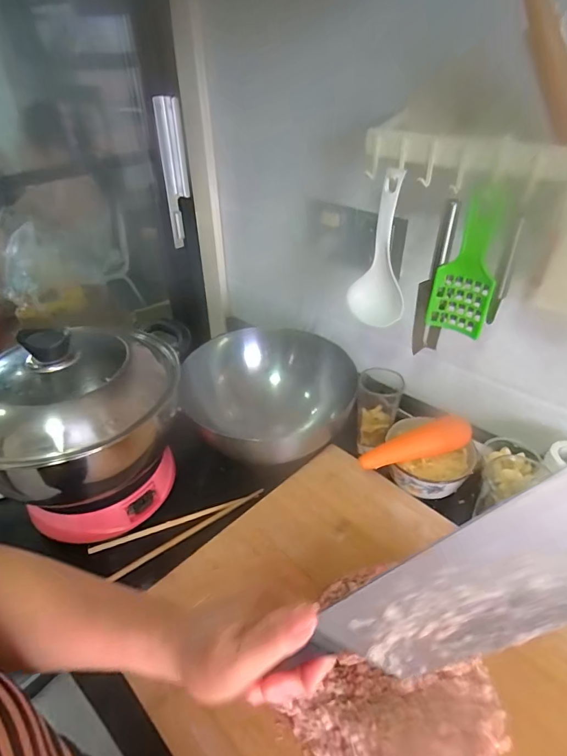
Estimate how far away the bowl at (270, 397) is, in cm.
67.1
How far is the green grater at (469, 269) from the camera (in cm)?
48.9
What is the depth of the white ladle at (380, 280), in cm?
53.7
